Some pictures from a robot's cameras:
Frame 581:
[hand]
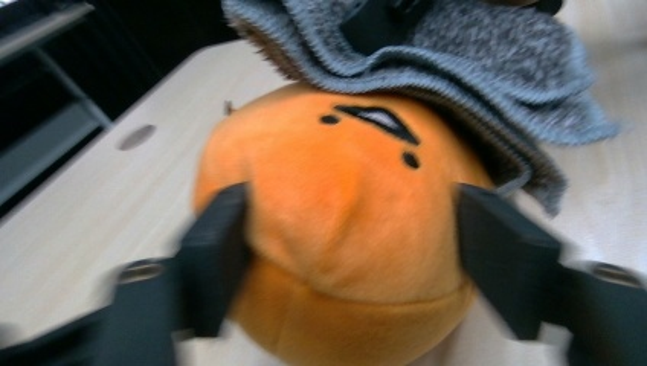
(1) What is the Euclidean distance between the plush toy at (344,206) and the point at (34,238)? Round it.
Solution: Around 15 in
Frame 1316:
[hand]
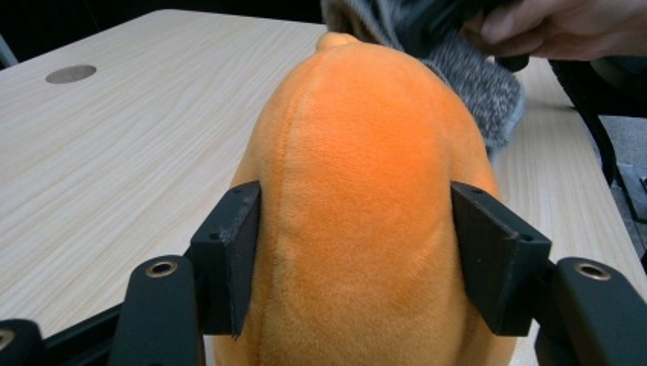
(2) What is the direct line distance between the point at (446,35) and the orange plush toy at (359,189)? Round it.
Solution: Around 5 in
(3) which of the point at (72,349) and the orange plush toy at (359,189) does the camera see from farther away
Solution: The orange plush toy at (359,189)
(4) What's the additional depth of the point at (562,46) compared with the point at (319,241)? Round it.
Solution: Around 6 in
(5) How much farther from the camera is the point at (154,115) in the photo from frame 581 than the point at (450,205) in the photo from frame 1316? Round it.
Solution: 14 in
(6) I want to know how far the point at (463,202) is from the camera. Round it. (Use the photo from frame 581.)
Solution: Around 3 in
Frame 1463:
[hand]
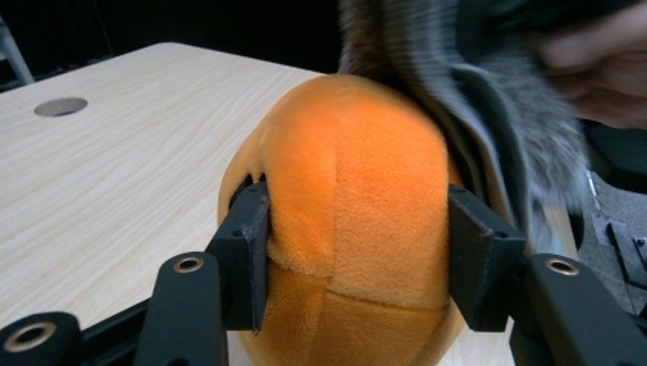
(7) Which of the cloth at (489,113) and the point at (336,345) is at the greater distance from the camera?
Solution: The cloth at (489,113)
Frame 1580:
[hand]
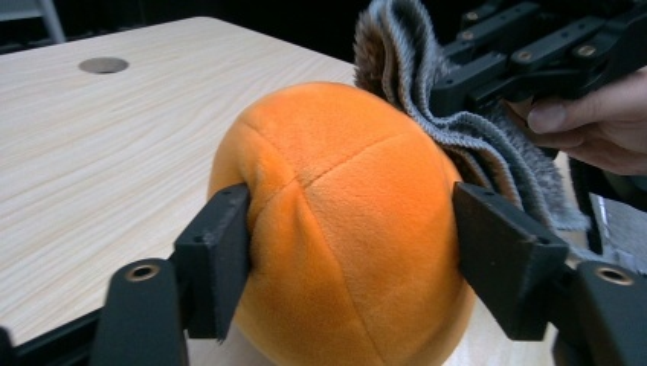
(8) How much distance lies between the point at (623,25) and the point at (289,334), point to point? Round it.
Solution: Around 7 in
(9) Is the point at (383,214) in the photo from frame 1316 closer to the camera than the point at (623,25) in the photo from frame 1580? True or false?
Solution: True
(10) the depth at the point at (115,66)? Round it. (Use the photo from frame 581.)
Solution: Around 69 in
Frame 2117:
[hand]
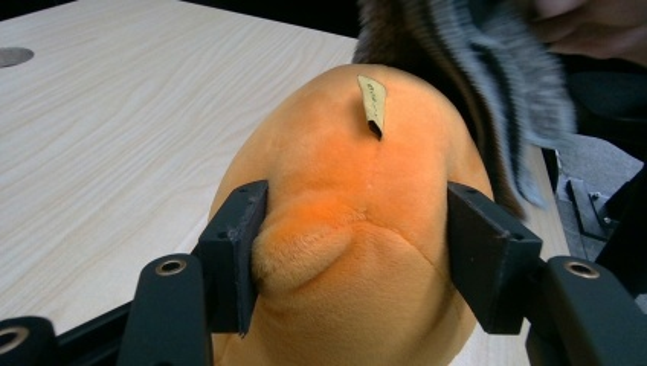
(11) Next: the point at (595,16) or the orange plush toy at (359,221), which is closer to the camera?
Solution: The orange plush toy at (359,221)
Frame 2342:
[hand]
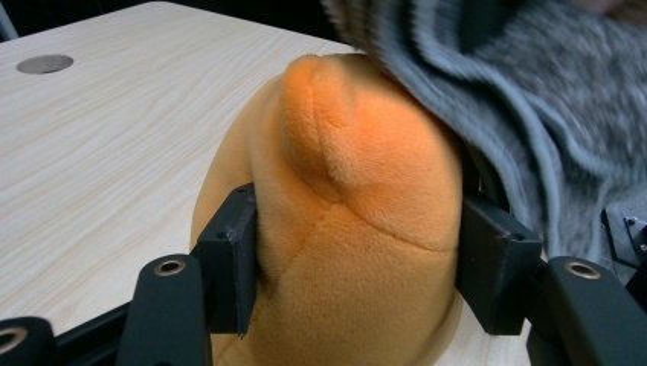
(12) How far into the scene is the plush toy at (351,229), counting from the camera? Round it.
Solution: Around 3 in
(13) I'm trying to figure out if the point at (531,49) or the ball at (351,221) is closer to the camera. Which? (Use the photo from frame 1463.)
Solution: The ball at (351,221)
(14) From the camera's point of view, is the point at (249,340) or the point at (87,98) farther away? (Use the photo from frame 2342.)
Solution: The point at (87,98)
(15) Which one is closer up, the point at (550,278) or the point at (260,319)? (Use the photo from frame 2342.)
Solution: The point at (550,278)
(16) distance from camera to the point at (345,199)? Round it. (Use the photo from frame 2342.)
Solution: Around 3 in
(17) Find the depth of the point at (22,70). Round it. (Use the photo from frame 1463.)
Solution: Around 60 in
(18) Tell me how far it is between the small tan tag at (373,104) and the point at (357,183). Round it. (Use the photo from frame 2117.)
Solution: Around 1 in
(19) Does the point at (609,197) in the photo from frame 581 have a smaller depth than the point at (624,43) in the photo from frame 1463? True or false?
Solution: False
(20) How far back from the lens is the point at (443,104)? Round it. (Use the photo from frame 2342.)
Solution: Around 3 in
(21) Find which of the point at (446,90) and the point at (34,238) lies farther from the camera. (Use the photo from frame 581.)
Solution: The point at (34,238)
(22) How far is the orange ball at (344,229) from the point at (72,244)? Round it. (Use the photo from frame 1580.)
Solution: Around 8 in
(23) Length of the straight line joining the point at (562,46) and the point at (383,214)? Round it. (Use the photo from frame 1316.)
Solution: Around 9 in
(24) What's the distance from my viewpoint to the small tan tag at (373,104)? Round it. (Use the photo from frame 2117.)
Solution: Around 3 in
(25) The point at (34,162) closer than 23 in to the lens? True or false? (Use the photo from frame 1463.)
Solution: True
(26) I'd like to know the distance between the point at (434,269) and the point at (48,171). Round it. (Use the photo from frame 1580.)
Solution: Around 11 in
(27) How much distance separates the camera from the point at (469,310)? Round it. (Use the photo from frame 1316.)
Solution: Around 3 in
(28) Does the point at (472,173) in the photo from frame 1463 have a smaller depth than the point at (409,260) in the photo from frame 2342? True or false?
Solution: False
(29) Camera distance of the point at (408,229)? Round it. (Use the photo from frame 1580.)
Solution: Around 3 in
